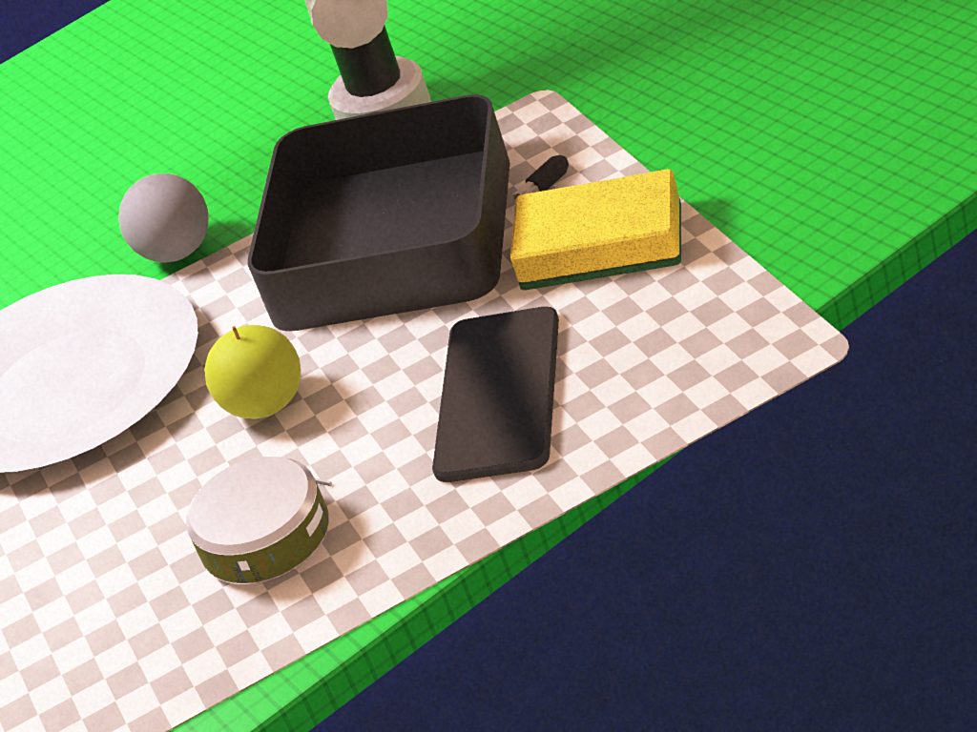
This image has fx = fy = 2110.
Seen from the camera, the plug at (x=544, y=175) lies at a depth of 1.53 m.
The estimated distance from the sponge at (x=596, y=230) to the surface at (x=759, y=570) is 1.15 m.
The plate at (x=87, y=363) and the ball at (x=163, y=217) sit about 0.12 m from each other.
Relative to the camera, the sponge at (x=596, y=230) sits at a depth of 1.43 m.
The real-world distance between the plug at (x=544, y=175) and the surface at (x=796, y=623) is approximately 1.04 m.
